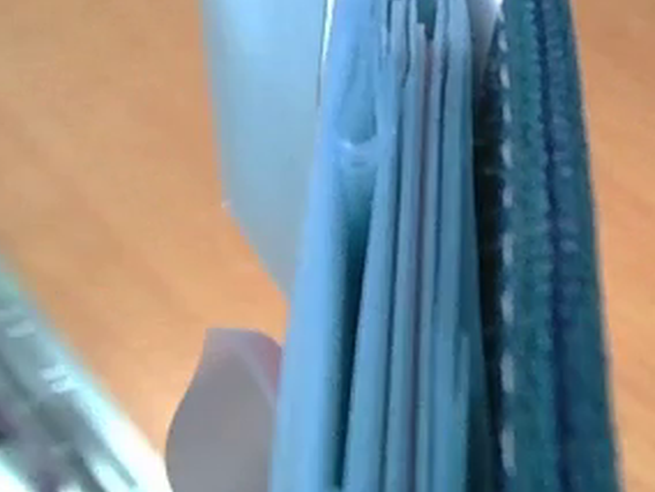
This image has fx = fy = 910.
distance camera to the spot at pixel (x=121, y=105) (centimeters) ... 51.0
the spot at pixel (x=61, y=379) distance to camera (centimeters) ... 49.2
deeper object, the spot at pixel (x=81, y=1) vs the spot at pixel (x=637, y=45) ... spot at pixel (x=81, y=1)
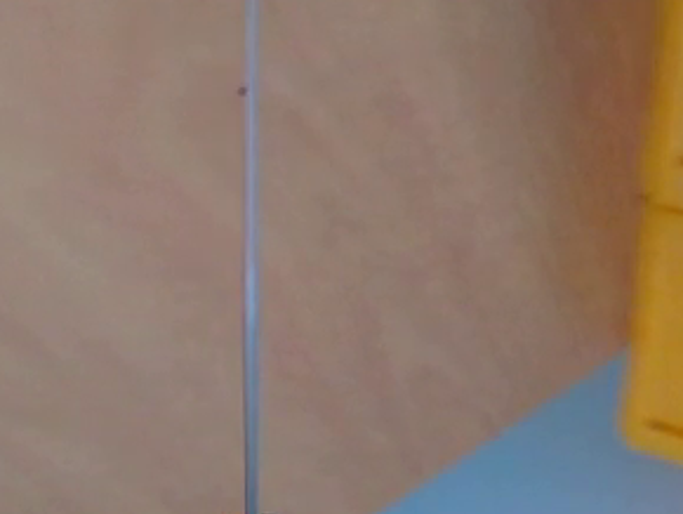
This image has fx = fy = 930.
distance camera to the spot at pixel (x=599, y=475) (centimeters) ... 39.3
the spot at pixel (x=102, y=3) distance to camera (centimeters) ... 19.8
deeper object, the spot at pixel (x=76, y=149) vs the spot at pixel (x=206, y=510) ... spot at pixel (x=206, y=510)
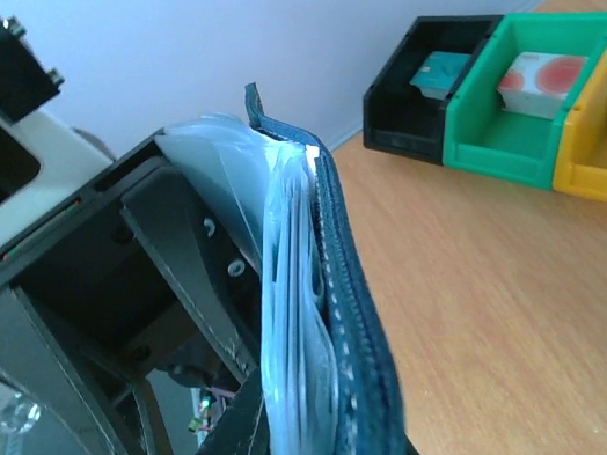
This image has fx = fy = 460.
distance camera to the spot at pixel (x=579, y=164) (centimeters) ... 43.7
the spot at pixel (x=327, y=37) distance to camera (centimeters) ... 62.8
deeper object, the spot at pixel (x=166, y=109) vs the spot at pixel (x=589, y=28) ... spot at pixel (x=166, y=109)
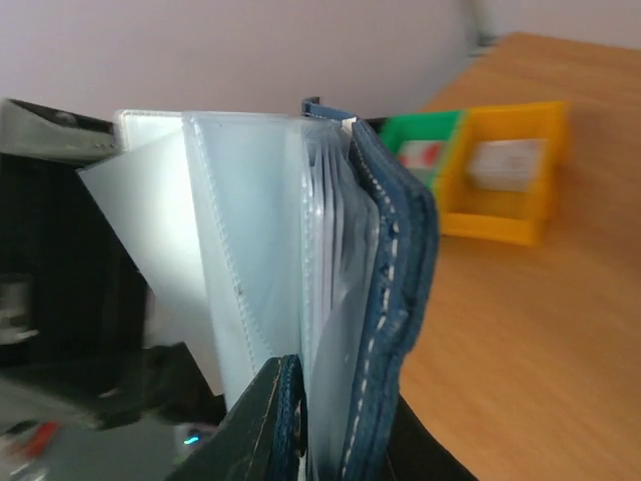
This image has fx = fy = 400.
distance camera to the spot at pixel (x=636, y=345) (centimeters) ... 36.6
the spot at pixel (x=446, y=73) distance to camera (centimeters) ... 83.8
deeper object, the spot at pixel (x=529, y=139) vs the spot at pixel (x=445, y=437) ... spot at pixel (x=529, y=139)
